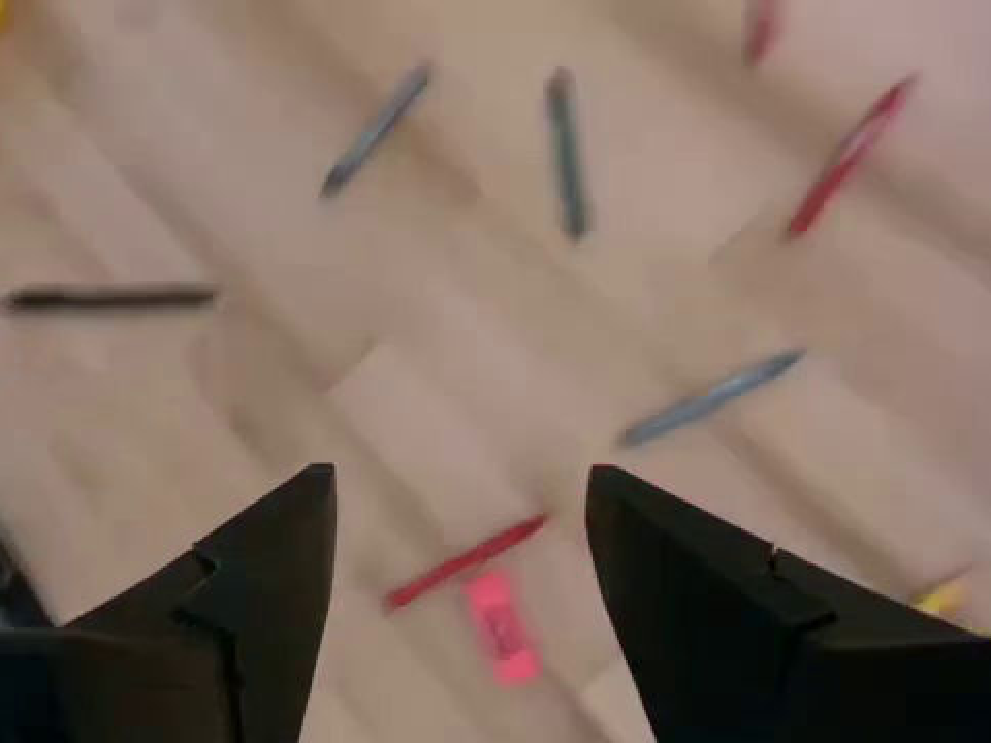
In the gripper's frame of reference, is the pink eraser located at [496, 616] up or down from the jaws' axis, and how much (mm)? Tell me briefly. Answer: It's 161 millimeters down.
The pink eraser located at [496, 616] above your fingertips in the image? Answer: No.
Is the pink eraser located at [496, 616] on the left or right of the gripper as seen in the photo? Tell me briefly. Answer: Right for the pink eraser located at [496, 616].
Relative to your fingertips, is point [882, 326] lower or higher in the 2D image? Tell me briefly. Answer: In the 2D image, point [882, 326] appears higher than the fingertips.
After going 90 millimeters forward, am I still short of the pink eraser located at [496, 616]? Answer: Yes.
